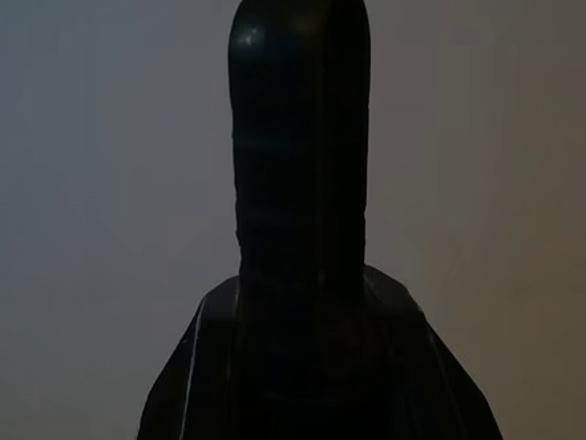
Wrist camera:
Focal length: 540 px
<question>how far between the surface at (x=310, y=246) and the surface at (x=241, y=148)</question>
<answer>1.4 centimeters.</answer>
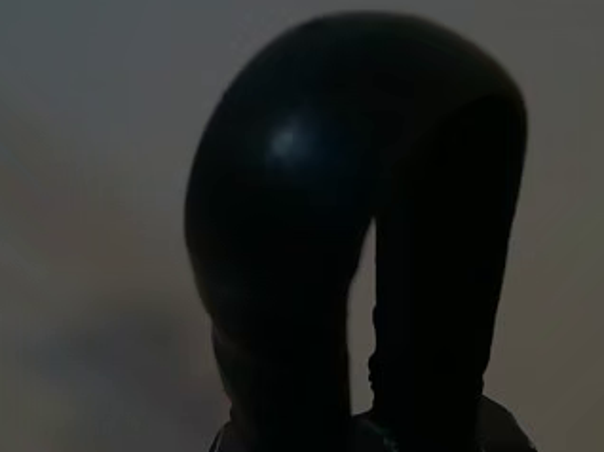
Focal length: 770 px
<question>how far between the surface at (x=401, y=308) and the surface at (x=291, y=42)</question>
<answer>2.3 centimeters.</answer>
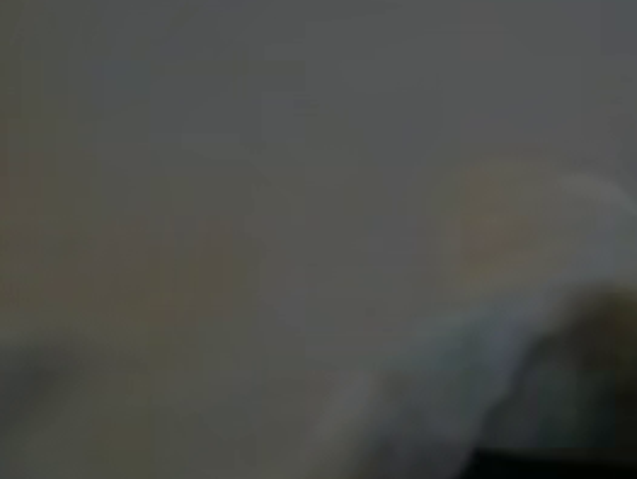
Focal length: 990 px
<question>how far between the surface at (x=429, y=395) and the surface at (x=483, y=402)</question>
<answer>0.6 centimeters.</answer>
